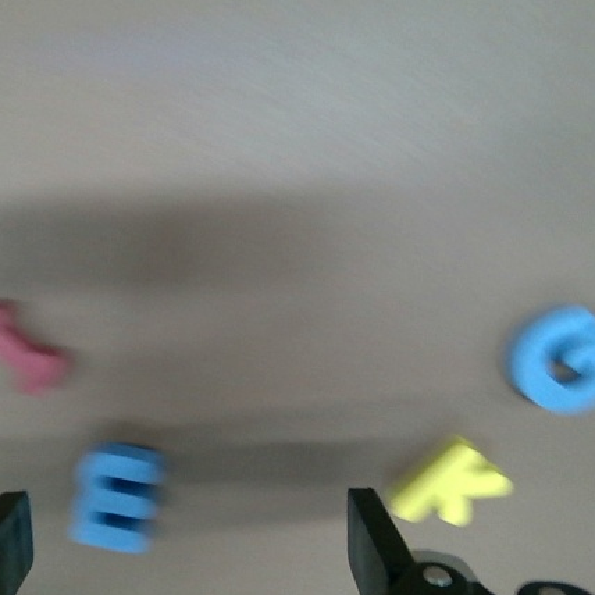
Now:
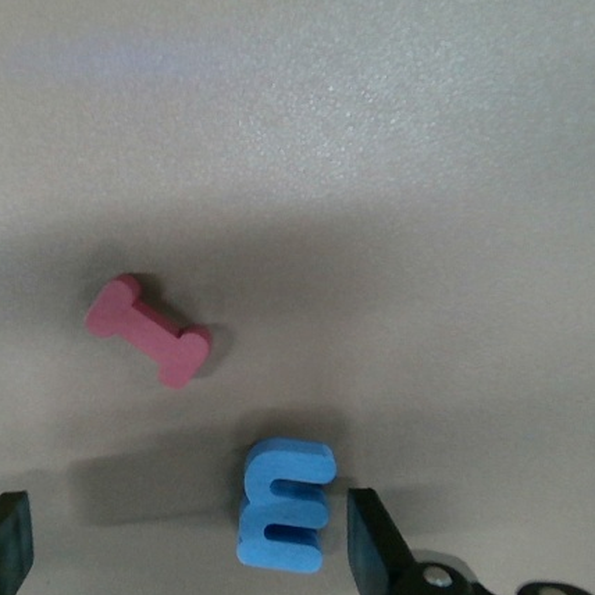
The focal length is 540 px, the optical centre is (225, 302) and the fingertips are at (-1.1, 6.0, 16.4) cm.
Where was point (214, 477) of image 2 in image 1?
[56, 471]
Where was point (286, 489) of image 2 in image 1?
[115, 485]
